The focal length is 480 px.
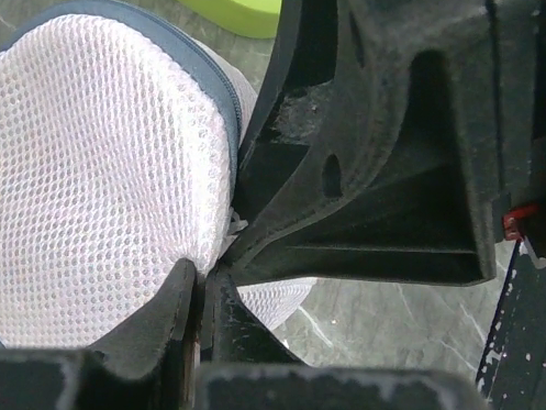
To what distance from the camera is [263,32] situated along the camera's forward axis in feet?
1.052

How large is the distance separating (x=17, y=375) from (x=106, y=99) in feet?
0.457

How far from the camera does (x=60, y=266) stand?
0.170m

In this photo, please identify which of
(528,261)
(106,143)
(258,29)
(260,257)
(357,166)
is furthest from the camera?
(528,261)

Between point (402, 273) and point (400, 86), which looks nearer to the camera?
point (400, 86)

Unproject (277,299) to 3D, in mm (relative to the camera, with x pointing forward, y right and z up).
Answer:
(185, 1, -37)

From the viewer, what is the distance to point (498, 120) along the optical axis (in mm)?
68

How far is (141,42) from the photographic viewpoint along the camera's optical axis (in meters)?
0.148

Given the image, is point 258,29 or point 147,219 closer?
point 147,219

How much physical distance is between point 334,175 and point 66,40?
0.120 meters

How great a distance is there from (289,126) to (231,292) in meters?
0.047

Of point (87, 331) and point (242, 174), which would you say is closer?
point (242, 174)

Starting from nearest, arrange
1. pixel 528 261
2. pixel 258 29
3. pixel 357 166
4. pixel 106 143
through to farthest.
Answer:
pixel 357 166, pixel 106 143, pixel 258 29, pixel 528 261

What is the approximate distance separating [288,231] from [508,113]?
0.059 m

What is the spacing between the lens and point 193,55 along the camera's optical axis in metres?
0.148

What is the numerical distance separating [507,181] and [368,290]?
0.258m

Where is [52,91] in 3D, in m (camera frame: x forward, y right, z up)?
(0.170, -0.083, 0.042)

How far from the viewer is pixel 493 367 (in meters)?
0.342

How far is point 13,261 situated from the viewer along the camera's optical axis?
0.181m

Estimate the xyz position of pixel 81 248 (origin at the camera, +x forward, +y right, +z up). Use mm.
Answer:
(166, -70, -16)

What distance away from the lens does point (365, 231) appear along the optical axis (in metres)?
0.125

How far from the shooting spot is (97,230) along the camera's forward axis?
164mm
